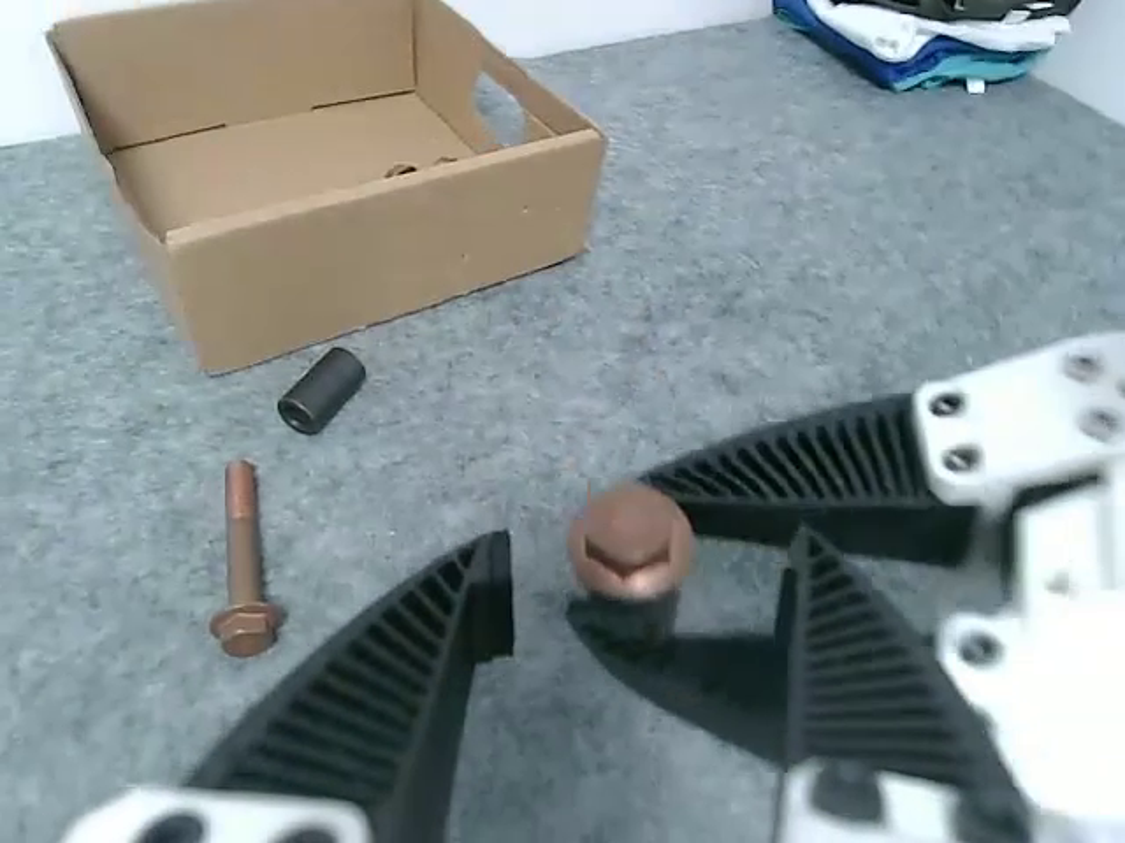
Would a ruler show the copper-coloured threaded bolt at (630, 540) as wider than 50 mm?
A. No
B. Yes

A

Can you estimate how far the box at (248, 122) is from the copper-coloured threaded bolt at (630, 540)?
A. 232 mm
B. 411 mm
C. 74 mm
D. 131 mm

B

